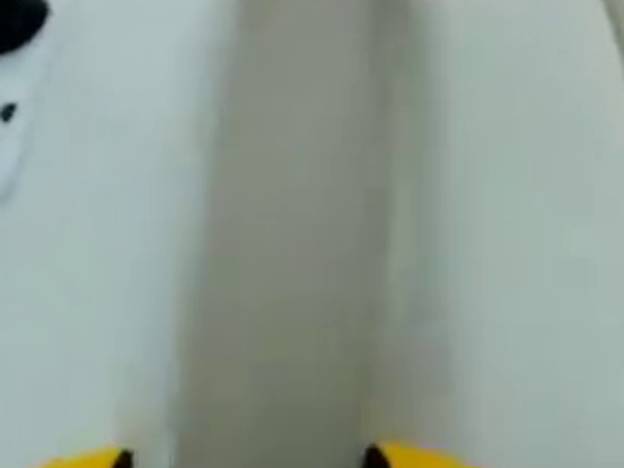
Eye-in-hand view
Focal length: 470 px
The surface at <135, 137> or the surface at <528, 466>, which one's closer?
Answer: The surface at <528, 466>.
What's the depth of the surface at <552, 444> in this frame?
Answer: Approx. 12.0cm.
Say the depth of the surface at <124, 293>.
Answer: Approx. 13.7cm.
Does the surface at <539, 181> sit beyond the 9cm mark from the camera? Answer yes or no.
Answer: Yes.
Give me the range from the camera to the surface at <280, 255>.
Answer: Approx. 13.8cm.
